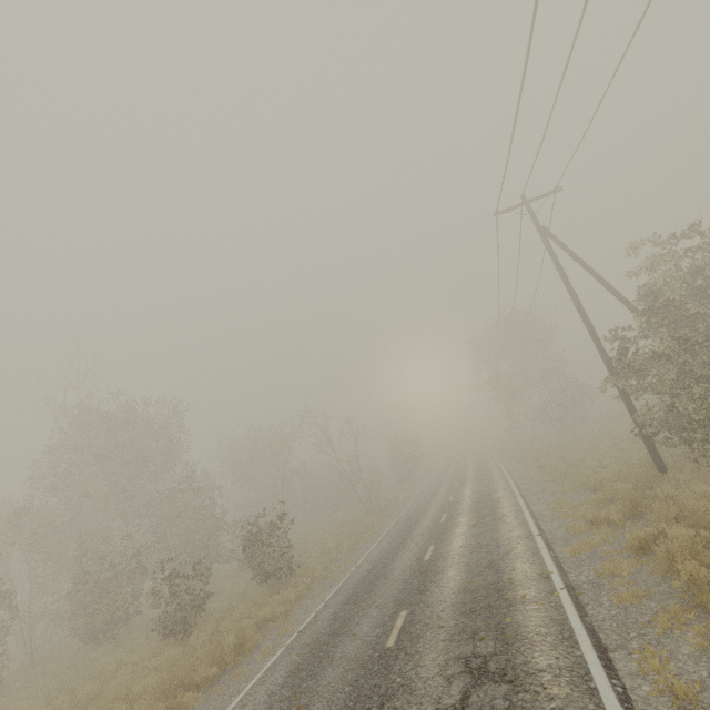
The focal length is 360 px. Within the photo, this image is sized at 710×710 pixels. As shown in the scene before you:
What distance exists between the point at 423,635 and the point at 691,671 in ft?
14.4

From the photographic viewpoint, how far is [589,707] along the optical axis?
4.46 meters

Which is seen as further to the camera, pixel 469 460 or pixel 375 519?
pixel 469 460

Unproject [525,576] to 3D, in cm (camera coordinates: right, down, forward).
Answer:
(406, 527, 846)

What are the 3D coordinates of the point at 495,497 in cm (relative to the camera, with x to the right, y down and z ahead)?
(704, 715, 1781)

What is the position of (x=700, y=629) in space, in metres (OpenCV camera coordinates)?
(5.13, 4.08, 5.27)

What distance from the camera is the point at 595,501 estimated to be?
12094mm

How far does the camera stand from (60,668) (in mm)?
15945

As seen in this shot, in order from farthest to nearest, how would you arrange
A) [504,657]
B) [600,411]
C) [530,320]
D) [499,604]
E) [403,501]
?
[600,411] → [530,320] → [403,501] → [499,604] → [504,657]

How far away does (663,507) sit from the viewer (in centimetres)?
849

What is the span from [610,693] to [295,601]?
12.0m

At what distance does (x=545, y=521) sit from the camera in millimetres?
12195

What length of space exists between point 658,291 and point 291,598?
1760cm

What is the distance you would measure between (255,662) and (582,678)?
28.1 feet

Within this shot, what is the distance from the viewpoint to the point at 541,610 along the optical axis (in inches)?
270

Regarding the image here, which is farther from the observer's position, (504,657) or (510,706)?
(504,657)

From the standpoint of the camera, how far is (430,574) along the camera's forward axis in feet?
34.7

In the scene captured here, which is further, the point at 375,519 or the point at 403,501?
the point at 403,501

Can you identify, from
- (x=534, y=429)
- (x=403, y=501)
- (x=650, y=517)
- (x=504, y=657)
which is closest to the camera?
(x=504, y=657)

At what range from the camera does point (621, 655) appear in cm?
529

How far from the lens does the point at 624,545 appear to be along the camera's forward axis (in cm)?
830

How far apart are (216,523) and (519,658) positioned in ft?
78.8

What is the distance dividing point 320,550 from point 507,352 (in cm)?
3023
